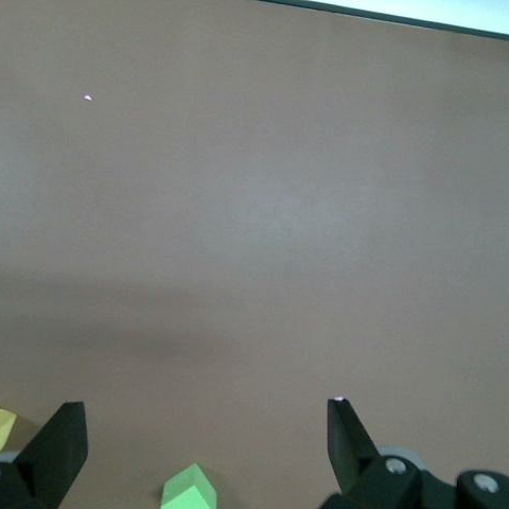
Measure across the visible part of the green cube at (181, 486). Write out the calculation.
Real span ≈ 7.6 cm
Edges: (163, 486), (212, 486)
Span in pixels = 212 − 163 = 49 px
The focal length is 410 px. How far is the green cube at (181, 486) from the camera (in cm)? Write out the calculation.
Distance from the camera = focal length × real span / span in pixels = 410 × 7.6 / 49 = 63.6 cm
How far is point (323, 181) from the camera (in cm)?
63.5
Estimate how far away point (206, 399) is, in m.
0.643
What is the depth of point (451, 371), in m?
0.653
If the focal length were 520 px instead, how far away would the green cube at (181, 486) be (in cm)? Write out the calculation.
Distance from the camera = focal length × real span / span in pixels = 520 × 7.6 / 49 = 80.7 cm
